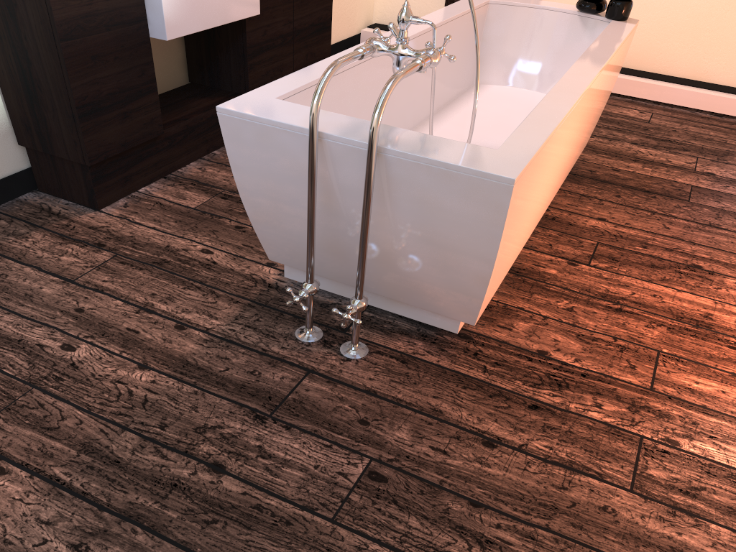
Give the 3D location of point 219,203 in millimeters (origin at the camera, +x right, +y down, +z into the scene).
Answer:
(-614, -407, 2633)

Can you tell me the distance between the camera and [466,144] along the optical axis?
1.55 metres

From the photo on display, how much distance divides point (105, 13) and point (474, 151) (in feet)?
4.91

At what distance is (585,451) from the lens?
1.67m

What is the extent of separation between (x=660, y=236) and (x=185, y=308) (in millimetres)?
1924

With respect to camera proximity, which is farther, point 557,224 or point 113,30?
point 557,224

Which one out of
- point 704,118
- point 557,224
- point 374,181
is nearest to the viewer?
point 374,181

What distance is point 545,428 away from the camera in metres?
1.73

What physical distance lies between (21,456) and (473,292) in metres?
1.22

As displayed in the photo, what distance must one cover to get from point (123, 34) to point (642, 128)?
2887 mm

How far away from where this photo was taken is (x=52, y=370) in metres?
1.77

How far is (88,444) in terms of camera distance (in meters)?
1.58

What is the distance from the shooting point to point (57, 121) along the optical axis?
2.30 m

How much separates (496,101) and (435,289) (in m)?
1.56

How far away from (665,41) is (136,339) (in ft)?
12.7

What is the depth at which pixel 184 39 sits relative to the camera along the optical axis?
122 inches

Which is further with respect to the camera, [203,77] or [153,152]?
[203,77]

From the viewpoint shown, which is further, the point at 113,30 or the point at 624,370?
the point at 113,30

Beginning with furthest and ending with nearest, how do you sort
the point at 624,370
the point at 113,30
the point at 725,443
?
the point at 113,30 > the point at 624,370 > the point at 725,443

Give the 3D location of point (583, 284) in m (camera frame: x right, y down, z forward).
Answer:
(0.78, -0.06, 2.31)

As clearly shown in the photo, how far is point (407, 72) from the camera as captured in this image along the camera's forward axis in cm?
149

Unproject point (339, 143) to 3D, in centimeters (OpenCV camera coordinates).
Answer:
(-7, -38, 155)

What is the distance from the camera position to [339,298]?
214 cm
